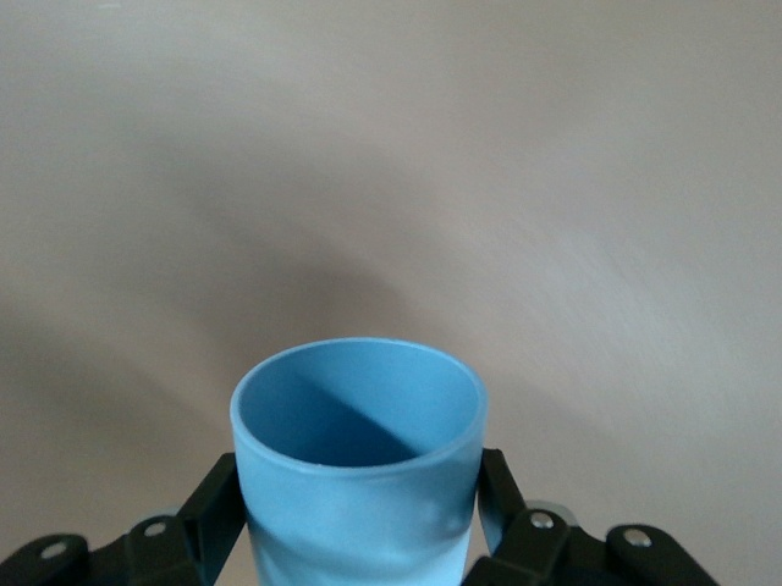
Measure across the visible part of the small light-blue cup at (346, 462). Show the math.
Actual size ≈ 6.4 cm
Edges: (237, 462), (479, 462)
Size in pixels = 479 - 237 = 242 px
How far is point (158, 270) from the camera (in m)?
0.279
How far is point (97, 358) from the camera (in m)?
0.291
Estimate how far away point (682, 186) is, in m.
0.246
